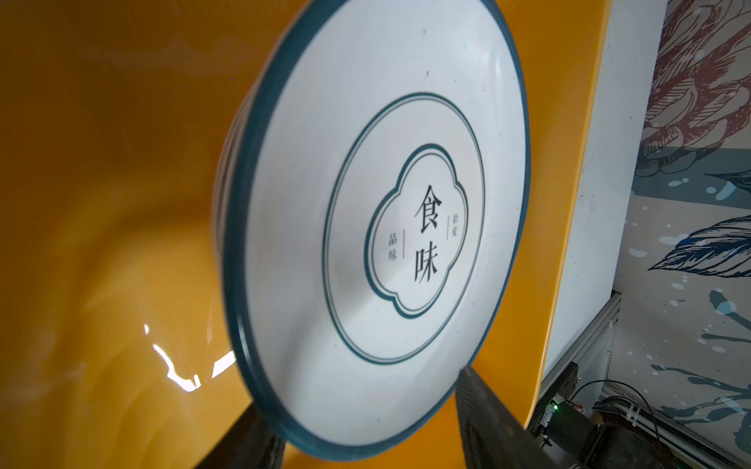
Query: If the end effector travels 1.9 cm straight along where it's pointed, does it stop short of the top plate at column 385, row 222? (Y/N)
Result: Y
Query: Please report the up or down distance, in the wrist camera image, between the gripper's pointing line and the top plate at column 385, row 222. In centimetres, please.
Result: Estimate: 4.0 cm up.
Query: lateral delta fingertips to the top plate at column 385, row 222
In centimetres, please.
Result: 0.5 cm to the right.
